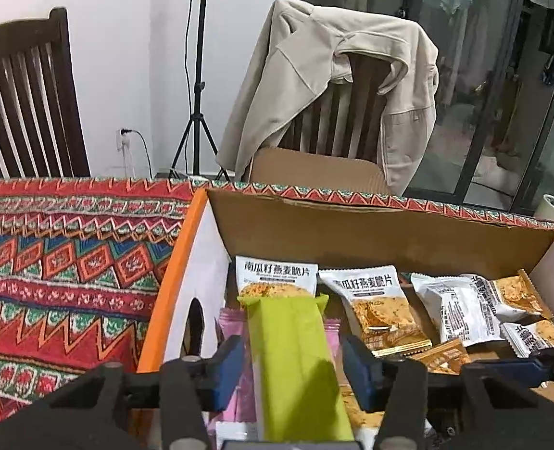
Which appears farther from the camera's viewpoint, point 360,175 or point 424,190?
point 424,190

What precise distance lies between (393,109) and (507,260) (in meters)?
0.760

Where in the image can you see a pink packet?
[230,330]

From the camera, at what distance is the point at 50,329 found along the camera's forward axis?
0.676ft

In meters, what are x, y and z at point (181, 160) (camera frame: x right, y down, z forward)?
(-0.435, -0.298, 1.588)

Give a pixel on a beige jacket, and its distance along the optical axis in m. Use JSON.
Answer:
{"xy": [335, 78], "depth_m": 0.912}

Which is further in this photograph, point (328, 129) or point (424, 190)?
point (424, 190)

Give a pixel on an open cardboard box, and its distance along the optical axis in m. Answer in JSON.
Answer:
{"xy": [373, 228], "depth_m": 0.259}

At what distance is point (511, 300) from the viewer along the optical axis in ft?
0.820

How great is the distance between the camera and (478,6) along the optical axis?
1.612 meters

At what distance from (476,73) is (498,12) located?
40.3 centimetres

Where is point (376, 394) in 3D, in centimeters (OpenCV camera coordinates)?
(2.8, 4.8, 9.1)

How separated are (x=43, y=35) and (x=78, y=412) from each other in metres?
0.850

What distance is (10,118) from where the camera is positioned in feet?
1.774

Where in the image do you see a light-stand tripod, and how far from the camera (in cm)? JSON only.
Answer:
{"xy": [198, 127], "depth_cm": 142.9}

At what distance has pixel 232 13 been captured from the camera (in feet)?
4.311

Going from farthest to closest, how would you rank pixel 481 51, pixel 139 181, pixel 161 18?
pixel 481 51, pixel 161 18, pixel 139 181

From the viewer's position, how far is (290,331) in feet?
0.579

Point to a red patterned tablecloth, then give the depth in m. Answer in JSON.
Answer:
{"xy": [33, 261], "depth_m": 0.255}

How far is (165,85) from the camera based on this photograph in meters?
1.506

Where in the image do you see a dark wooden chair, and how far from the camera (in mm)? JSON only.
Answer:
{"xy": [13, 93], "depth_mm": 536}

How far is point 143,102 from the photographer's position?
1.433 m

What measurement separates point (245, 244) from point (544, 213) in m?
2.080
